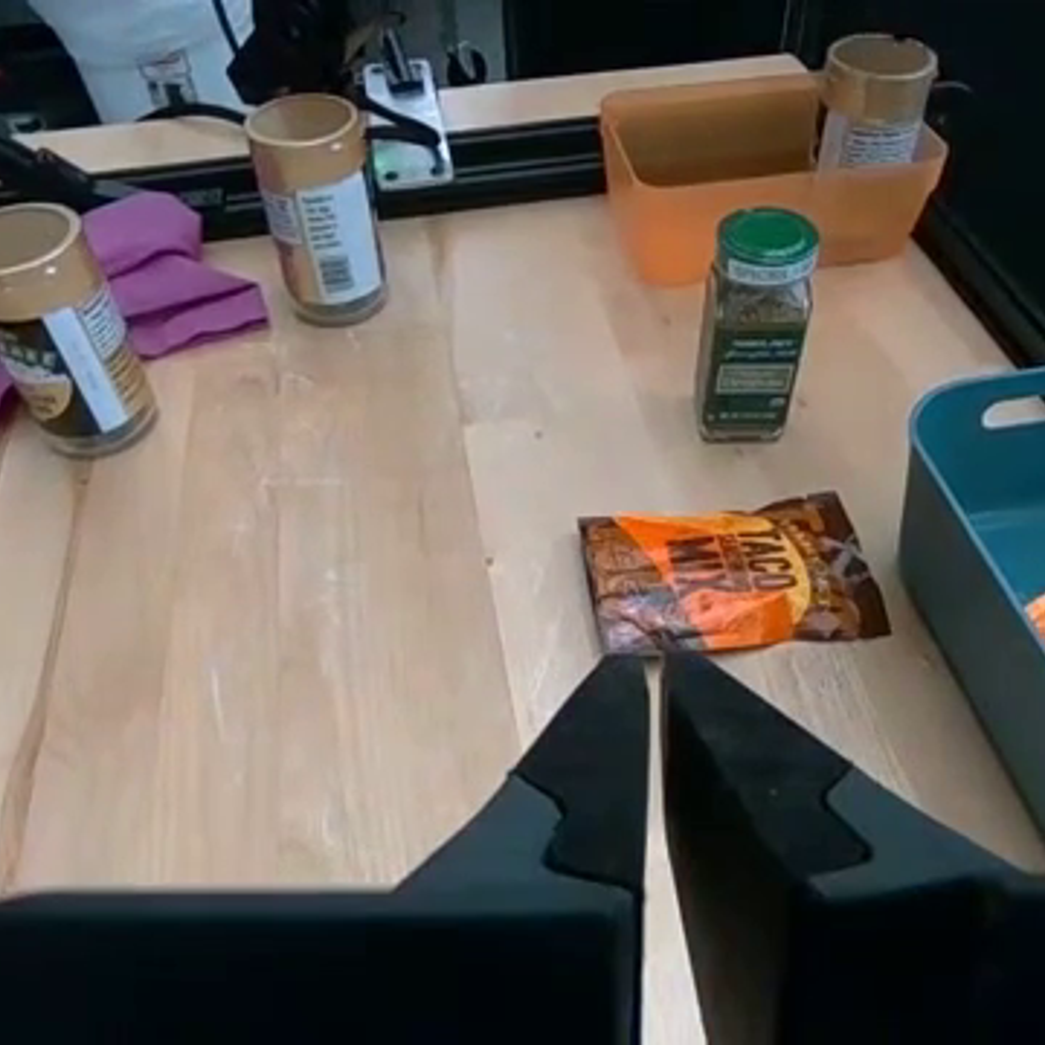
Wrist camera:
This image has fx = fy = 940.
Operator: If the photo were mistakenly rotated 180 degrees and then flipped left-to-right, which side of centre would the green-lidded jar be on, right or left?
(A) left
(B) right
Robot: B
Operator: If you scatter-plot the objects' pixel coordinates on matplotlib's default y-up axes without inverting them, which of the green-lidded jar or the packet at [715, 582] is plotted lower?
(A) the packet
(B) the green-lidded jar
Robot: B
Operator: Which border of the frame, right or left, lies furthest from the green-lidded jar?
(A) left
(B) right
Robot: A
